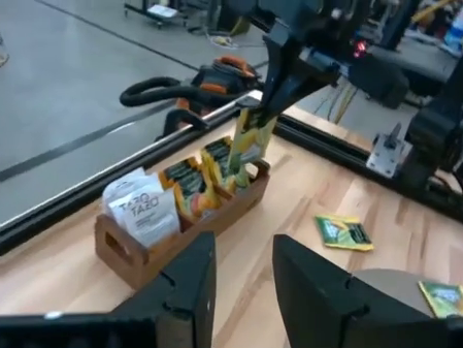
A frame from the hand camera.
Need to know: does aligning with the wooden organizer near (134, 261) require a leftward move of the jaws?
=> yes
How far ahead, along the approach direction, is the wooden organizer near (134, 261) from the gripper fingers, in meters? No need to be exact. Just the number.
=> 0.19
